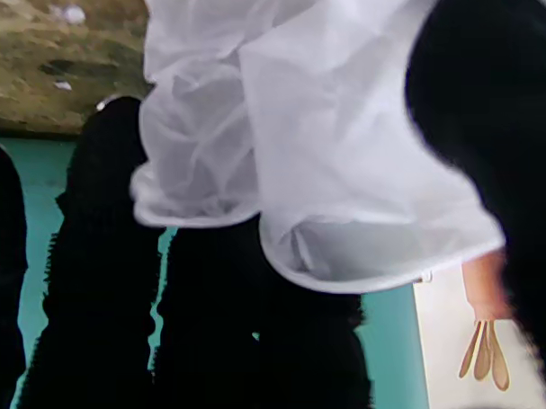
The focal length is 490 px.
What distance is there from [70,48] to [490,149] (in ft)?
0.26

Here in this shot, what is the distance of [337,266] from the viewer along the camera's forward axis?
0.10 m

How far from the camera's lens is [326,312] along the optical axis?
0.10 meters

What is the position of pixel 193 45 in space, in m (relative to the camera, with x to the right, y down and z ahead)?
(-0.013, -0.025, 0.075)

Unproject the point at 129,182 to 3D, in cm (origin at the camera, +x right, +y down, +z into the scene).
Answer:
(-2.7, -0.4, 8.8)

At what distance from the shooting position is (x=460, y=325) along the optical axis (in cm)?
65.2

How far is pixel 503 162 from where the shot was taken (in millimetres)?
61

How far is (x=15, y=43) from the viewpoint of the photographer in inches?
3.53

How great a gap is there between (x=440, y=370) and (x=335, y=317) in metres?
0.58

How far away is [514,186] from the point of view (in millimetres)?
59

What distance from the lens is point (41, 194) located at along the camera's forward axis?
143 millimetres

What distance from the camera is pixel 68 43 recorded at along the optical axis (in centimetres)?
9.1

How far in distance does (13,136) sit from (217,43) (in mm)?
112

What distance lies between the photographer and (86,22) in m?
0.09

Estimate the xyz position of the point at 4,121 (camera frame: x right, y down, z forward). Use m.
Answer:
(-0.082, -0.025, 0.139)
